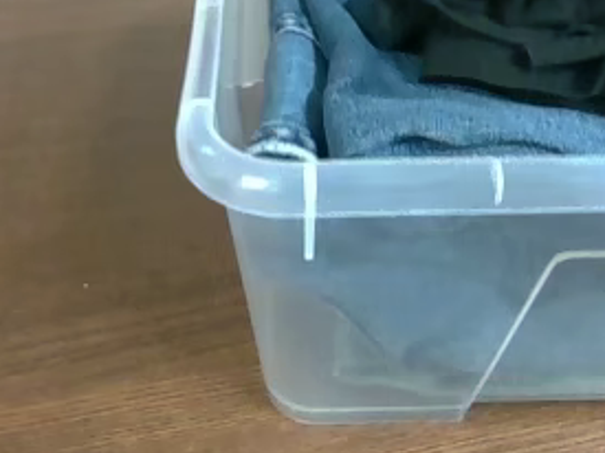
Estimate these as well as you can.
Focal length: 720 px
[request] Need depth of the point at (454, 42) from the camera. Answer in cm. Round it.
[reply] 23cm
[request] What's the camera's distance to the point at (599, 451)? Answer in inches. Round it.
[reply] 10in
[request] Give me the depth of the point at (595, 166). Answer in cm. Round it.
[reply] 17cm
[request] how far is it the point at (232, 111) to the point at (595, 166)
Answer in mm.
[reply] 97mm
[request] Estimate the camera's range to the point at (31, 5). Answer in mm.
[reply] 492mm
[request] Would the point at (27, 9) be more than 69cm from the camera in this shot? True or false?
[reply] False
